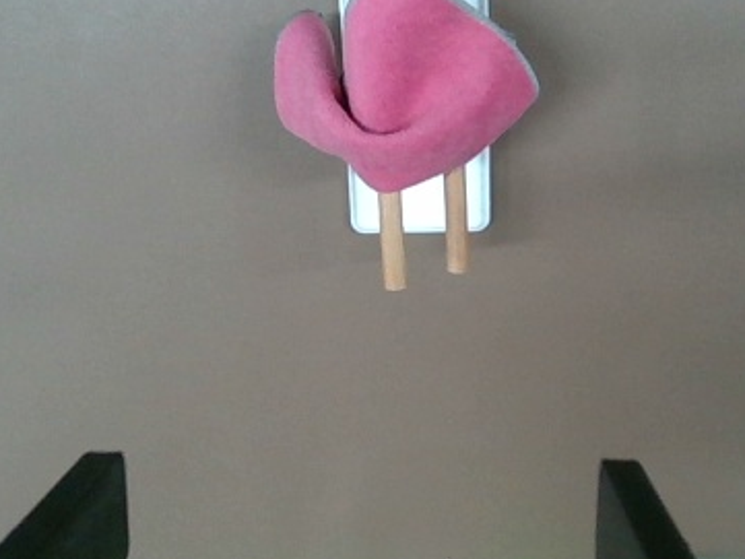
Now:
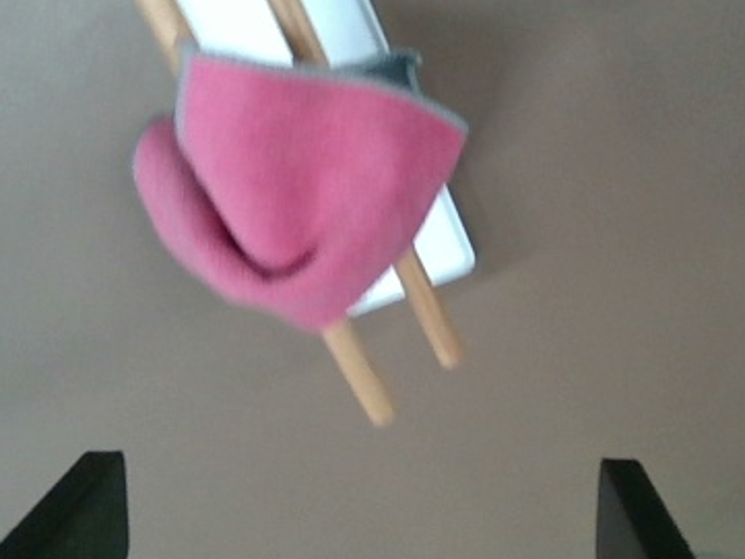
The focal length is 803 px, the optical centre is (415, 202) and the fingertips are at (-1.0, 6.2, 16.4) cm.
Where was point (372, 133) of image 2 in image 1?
[480, 59]
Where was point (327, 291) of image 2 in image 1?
[407, 157]
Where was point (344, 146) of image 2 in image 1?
[457, 61]
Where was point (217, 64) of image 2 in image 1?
out of view
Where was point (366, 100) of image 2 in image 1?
[485, 34]
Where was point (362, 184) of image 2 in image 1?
[460, 91]
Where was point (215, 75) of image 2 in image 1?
out of view
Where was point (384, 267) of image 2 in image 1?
[449, 162]
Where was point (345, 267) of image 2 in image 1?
[427, 144]
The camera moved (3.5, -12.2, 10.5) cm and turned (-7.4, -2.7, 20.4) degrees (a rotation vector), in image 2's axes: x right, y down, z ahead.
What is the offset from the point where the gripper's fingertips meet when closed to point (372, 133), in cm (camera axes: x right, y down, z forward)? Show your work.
In image 1: (480, 59)
Lens distortion: small
Without the rotation = (480, 59) rotated by (7.4, 2.7, -20.4) degrees = (446, -71)
Parallax in y = -71 - 133 = -204 px
Pixels from centre = -71 - 202 = -273 px
Depth = (focal length · move down - pixels from centre · move ahead) / parallax = (803 · (-12.2) - (-273) · 10.5) / (-204) = (-9796.6 - (-2866.5)) / (-204) = -6930.1 / (-204) = 34.0 cm
Right of the camera = (x - centre x) · depth / focal length = (372 - 415) · 34.0 / 803 = -1.8 cm
Down from the camera = (y - centre y) · depth / focal length = (133 - 202) · 34.0 / 803 = -2.9 cm
Offset = (right, down, depth) - fingertips = (-1.8, -2.9, 34.0) - (-1.0, 6.2, 16.4) = (-0.8, -9.1, 17.6) cm
Between the fingers? no
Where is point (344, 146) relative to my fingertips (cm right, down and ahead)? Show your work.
In image 1: (457, 61)
Lens distortion: small
Without the rotation = (457, 61) rotated by (7.4, 2.7, -20.4) degrees = (424, -60)
Parallax in y = -60 - 146 = -206 px
Pixels from centre = -60 - 202 = -262 px
Depth = (focal length · move down - pixels from centre · move ahead) / parallax = (803 · (-12.2) - (-262) · 10.5) / (-206) = (-9796.6 - (-2751)) / (-206) = -7045.6 / (-206) = 34.2 cm
Right of the camera = (x - centre x) · depth / focal length = (344 - 415) · 34.2 / 803 = -3.0 cm
Down from the camera = (y - centre y) · depth / focal length = (146 - 202) · 34.2 / 803 = -2.4 cm
Offset = (right, down, depth) - fingertips = (-3.0, -2.4, 34.2) - (-1.0, 6.2, 16.4) = (-2.0, -8.6, 17.8) cm
Between the fingers? no
